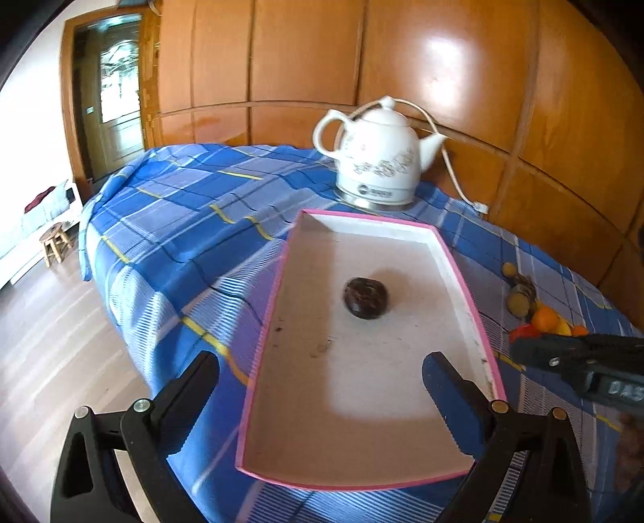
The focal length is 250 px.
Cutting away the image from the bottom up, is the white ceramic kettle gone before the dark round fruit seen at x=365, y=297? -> no
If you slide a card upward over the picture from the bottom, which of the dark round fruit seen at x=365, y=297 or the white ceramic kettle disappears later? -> the white ceramic kettle
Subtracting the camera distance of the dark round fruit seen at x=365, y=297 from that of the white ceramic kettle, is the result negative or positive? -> positive
